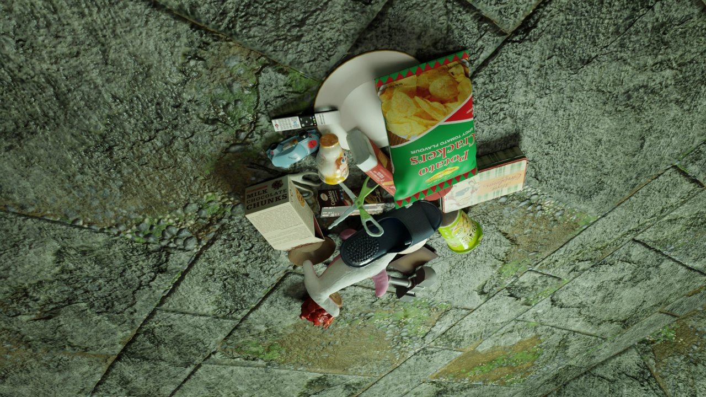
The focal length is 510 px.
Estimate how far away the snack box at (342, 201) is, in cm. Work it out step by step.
Edge pixels: (318, 203), (384, 199)
True size across the line of sight: about 14.4 cm
Apparent size = sqrt((384 - 318)^2 + (203 - 199)^2) = 66 px
Depth = focal length * true size / apparent size = 510 * 14.4 / 66 = 111.3 cm
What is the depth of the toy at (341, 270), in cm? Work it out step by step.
Edge pixels: (322, 308), (394, 253)
True size across the line of sight: about 22.1 cm
Apparent size = sqrt((394 - 322)^2 + (308 - 253)^2) = 91 px
Depth = focal length * true size / apparent size = 510 * 22.1 / 91 = 123.9 cm
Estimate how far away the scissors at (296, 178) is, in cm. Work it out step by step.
Edge pixels: (249, 163), (313, 195)
True size across the line of sight: about 14.6 cm
Apparent size = sqrt((313 - 249)^2 + (195 - 163)^2) = 72 px
Depth = focal length * true size / apparent size = 510 * 14.6 / 72 = 103.4 cm
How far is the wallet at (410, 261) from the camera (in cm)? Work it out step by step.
Edge pixels: (390, 269), (435, 249)
True size across the line of sight: about 13.4 cm
Apparent size = sqrt((435 - 390)^2 + (269 - 249)^2) = 49 px
Depth = focal length * true size / apparent size = 510 * 13.4 / 49 = 139.5 cm
